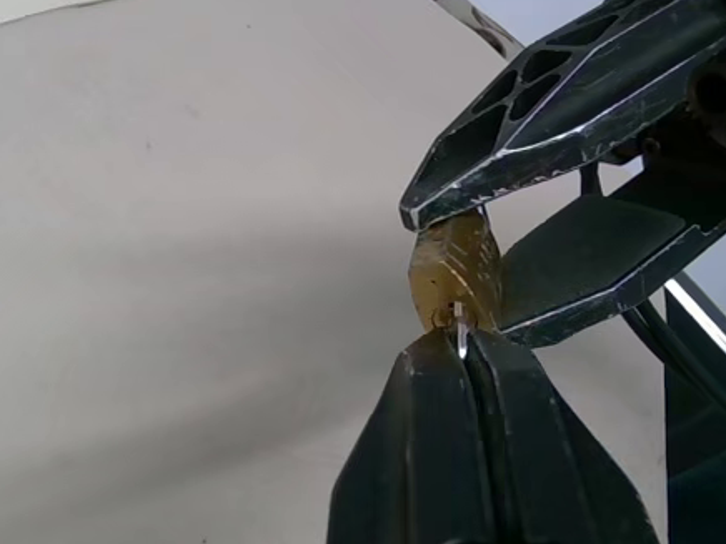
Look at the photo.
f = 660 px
the point at x=72, y=45 depth beyond the point at x=483, y=298	7.9 inches.
camera depth of the key at x=462, y=326	3.9 inches.
range to the point at x=691, y=160	5.6 inches.
range the point at x=600, y=113 to the key at x=462, y=326	1.5 inches.
camera-nearest of the point at x=162, y=107 and the point at x=581, y=137	The point at x=581, y=137.
camera depth of the point at x=342, y=501	2.5 inches.
the point at x=600, y=113 observed depth	3.9 inches.
the point at x=162, y=107 to the point at x=72, y=45 dist	1.8 inches.
